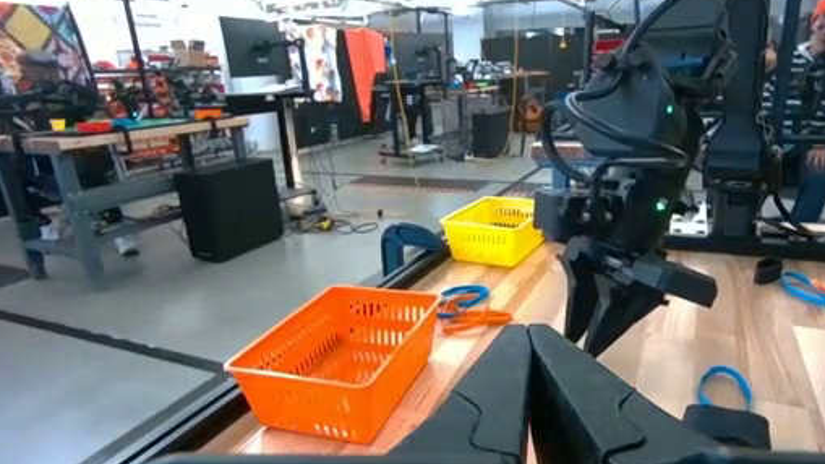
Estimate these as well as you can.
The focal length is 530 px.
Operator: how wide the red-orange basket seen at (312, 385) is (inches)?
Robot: It's about 5.1 inches across.
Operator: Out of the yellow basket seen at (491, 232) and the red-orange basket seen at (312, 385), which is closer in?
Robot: The red-orange basket is closer.
